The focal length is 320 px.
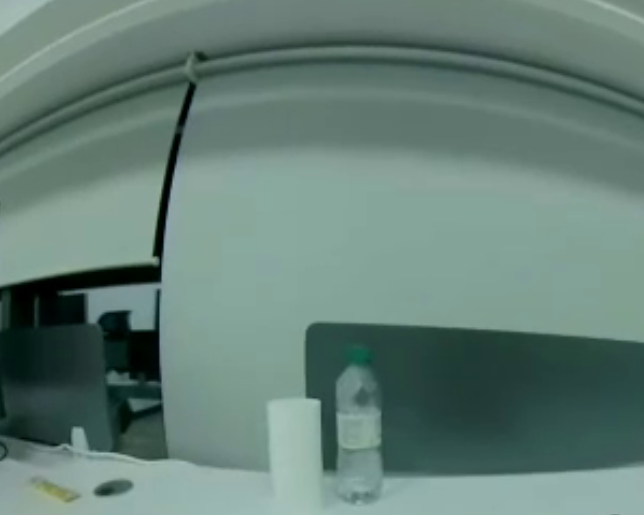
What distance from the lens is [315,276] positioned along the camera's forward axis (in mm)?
809

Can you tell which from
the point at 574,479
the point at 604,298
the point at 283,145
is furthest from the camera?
the point at 283,145

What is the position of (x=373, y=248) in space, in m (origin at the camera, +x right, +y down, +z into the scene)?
(0.117, -0.022, 0.790)

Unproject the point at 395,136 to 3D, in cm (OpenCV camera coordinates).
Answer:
(16.5, -30.8, 84.8)

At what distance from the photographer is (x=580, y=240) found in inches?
26.49

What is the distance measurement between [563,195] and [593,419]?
1.934ft

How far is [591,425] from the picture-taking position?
359mm

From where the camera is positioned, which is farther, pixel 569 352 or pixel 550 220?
pixel 550 220

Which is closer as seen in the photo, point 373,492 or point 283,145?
point 373,492

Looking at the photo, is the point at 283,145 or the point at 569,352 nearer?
the point at 569,352

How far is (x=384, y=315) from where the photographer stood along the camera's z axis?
74.7 centimetres

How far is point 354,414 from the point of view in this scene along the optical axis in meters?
0.395

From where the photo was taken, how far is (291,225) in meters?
0.855

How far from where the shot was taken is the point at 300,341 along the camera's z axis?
2.571ft

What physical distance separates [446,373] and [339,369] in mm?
165

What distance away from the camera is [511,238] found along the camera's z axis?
0.717m

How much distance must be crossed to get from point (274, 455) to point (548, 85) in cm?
109.1

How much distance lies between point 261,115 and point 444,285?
2.177 feet

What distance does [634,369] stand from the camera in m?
0.360

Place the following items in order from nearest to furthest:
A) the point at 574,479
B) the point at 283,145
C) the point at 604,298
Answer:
the point at 574,479, the point at 604,298, the point at 283,145

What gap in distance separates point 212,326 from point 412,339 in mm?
561

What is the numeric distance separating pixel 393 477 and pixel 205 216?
771mm

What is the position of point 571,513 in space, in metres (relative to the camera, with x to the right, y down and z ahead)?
(0.305, 0.322, 0.244)
